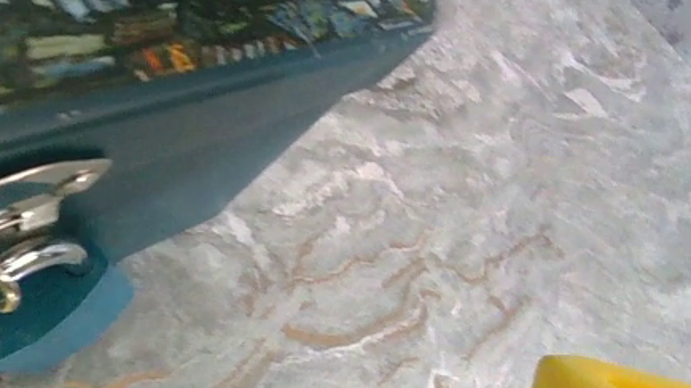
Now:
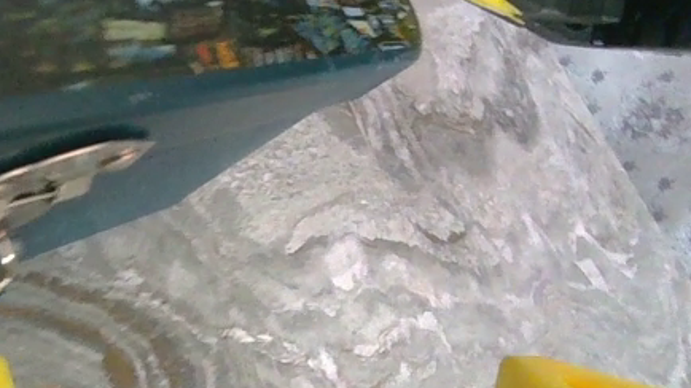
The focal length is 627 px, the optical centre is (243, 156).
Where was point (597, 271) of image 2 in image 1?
[594, 99]
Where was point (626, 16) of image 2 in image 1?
out of view
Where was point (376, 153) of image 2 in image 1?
hidden
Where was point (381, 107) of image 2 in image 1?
out of view
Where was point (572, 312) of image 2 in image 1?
[562, 143]
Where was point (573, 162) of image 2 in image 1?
out of view
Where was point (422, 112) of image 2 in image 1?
out of view
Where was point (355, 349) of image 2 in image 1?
[275, 209]
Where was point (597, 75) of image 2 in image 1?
out of view
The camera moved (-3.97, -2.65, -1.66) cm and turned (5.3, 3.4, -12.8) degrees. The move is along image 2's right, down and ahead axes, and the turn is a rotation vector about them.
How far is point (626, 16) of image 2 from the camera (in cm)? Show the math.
In image 1: out of view, so can't triangulate
Depth ≈ 12.5 cm
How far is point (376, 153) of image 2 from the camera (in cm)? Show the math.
In image 1: hidden, so can't triangulate
Depth ≈ 24.7 cm
